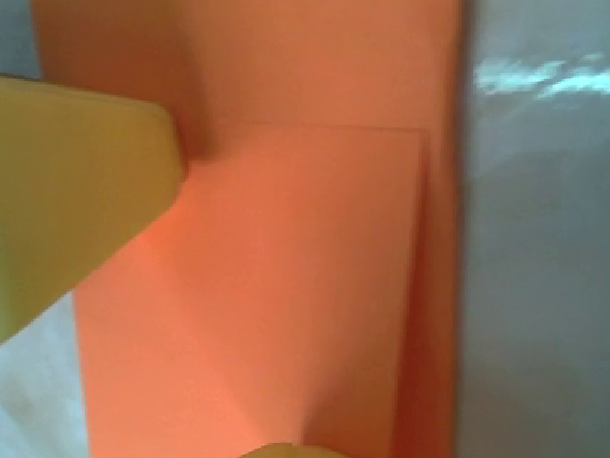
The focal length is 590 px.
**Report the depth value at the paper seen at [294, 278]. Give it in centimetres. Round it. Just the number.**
10

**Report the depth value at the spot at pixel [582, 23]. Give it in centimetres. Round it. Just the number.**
7

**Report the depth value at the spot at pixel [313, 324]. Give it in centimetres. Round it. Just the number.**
10

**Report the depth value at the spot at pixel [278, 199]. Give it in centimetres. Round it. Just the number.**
10

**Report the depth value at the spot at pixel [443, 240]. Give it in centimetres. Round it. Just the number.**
8

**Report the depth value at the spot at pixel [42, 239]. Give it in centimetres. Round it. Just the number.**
7

